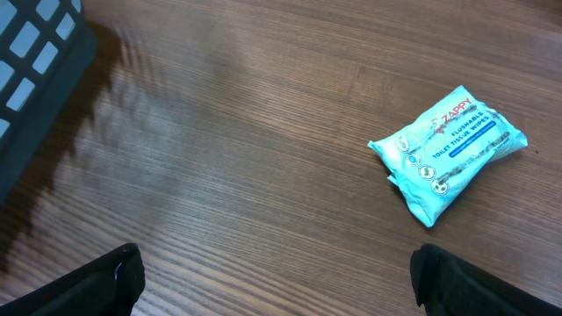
How far to the left or right of where the gripper is pointing is the wipes pack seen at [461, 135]? Round it.
Close to 0.15 m right.
how far ahead along the gripper direction is the wipes pack
Round it.
0.16 m ahead.
